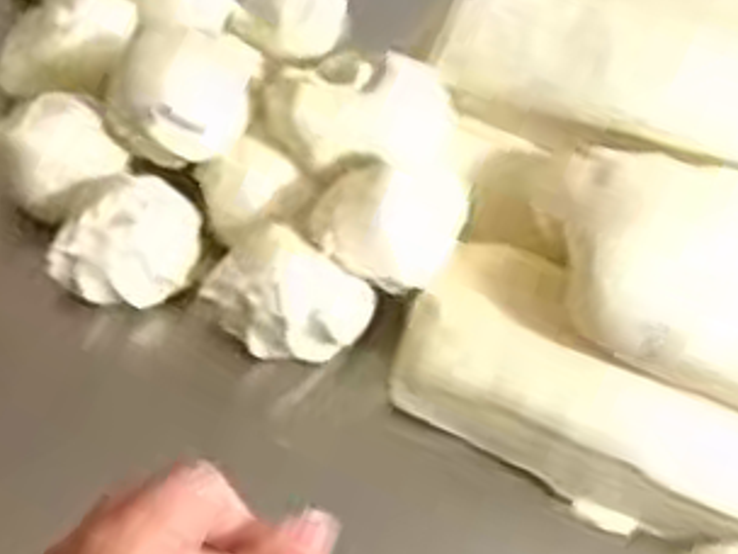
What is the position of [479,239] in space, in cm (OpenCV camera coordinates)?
(4.5, -1.6, 63.2)

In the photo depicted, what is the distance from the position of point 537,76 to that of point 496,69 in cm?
2.2

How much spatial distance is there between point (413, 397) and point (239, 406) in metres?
0.083

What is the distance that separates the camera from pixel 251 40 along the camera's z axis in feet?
2.363

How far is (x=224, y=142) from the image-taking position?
0.650m

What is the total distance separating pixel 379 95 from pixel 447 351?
116mm

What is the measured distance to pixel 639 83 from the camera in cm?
64.3

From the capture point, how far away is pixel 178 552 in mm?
449

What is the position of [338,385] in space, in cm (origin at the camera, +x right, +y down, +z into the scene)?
(-1.4, 4.7, 65.8)

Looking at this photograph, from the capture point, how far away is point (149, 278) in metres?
0.628

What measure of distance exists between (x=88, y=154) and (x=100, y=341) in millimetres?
82

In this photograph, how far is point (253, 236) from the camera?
2.102 ft

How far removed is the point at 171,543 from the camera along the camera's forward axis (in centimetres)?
44.7

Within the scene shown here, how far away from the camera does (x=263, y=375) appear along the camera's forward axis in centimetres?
65.3

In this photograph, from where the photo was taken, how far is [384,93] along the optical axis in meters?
0.651

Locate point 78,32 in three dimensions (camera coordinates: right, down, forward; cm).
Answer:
(-13.2, -11.1, 67.6)
